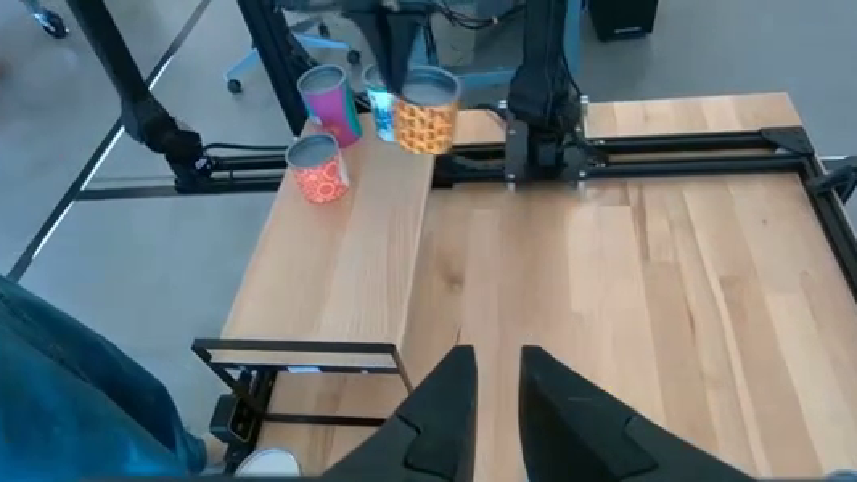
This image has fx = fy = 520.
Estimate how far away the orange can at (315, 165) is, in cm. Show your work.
Real span ~ 8.1 cm
Endpoints: (307, 137), (327, 201)
Apparent span = sqrt((327 - 307)**2 + (201 - 137)**2) = 67 px
Distance from the camera = focal length * real span / apparent span = 520 * 8.1 / 67 = 62.9 cm
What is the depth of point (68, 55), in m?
3.470
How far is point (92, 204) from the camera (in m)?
2.441
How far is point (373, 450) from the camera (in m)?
0.064
